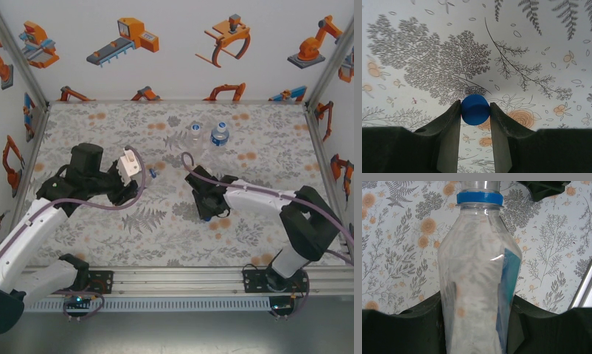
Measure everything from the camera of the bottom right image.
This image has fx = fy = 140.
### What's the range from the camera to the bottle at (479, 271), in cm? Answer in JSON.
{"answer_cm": 7.7}

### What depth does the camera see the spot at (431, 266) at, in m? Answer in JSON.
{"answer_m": 0.351}

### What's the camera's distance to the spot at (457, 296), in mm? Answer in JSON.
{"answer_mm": 83}

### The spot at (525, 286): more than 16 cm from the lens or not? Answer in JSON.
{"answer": true}

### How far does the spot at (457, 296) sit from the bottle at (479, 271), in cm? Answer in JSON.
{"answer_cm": 2.0}

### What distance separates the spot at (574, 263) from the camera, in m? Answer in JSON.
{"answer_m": 0.307}

